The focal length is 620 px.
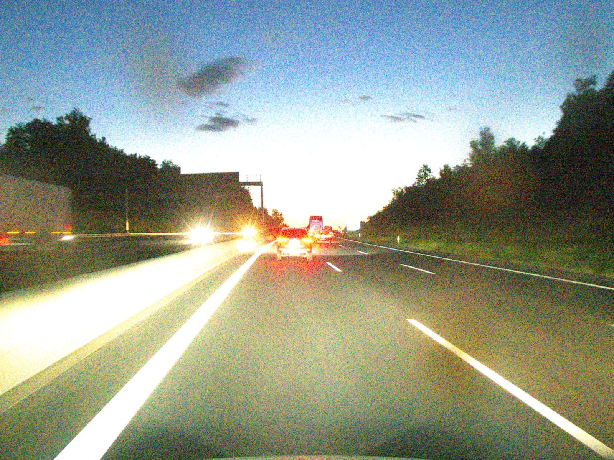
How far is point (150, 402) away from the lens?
553 cm

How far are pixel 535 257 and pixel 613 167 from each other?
8.10 meters

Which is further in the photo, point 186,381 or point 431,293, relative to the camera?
point 431,293

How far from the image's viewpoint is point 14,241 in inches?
1309

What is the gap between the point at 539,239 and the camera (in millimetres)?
41154

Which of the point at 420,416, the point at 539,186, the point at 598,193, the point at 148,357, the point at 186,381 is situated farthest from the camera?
the point at 539,186

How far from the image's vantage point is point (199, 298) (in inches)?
535

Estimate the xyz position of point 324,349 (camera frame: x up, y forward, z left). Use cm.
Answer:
(-150, 815, -23)

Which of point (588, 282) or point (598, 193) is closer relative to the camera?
point (588, 282)

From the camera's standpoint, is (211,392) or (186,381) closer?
(211,392)

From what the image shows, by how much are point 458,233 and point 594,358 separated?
182 feet

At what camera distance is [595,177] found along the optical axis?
136 ft

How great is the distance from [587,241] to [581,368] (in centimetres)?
2848

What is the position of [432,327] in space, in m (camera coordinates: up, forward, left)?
(-1.53, 10.25, -2.07)

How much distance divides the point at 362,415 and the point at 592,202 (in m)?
37.9

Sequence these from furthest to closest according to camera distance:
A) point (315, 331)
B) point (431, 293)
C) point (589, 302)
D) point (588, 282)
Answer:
point (588, 282) → point (431, 293) → point (589, 302) → point (315, 331)

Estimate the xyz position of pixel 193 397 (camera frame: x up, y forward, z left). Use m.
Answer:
(-1.47, 5.67, 1.05)

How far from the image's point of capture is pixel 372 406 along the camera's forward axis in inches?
219

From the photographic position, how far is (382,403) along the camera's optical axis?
568 centimetres

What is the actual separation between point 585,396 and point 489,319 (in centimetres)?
510

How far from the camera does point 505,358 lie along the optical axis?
25.5 ft

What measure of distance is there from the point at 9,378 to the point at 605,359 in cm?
687

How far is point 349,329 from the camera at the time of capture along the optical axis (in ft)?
32.2
